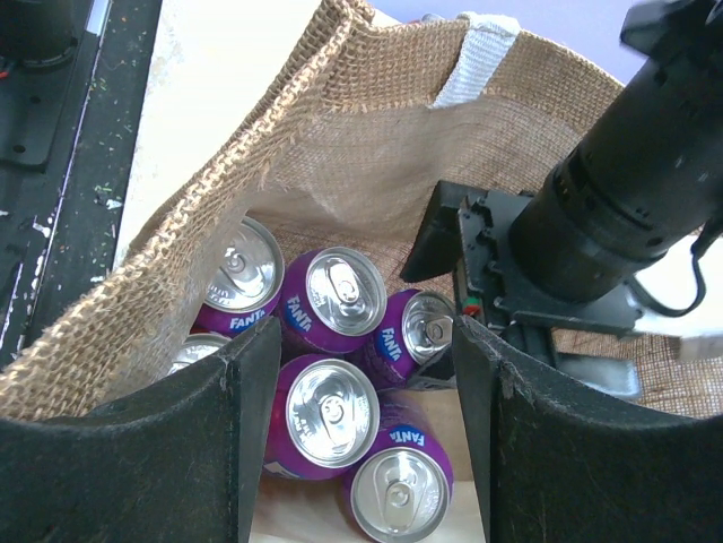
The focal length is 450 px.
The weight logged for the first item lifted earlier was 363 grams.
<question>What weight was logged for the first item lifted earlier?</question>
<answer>The logged weight was 363 grams.</answer>
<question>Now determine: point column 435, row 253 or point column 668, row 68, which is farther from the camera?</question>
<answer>Point column 435, row 253.</answer>
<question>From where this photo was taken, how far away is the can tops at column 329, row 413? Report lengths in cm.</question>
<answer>22.6 cm.</answer>
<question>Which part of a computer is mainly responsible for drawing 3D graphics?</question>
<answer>The graphics card (GPU)</answer>
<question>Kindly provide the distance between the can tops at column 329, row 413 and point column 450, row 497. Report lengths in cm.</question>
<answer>8.8 cm.</answer>
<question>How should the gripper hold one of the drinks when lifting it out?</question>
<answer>Gently around the sides, without denting it</answer>
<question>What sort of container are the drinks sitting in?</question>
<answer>A woven burlap-style bag</answer>
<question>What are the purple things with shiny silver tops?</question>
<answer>They are cans of Fanta.</answer>
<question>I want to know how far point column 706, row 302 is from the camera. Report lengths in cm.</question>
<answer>23.1 cm.</answer>
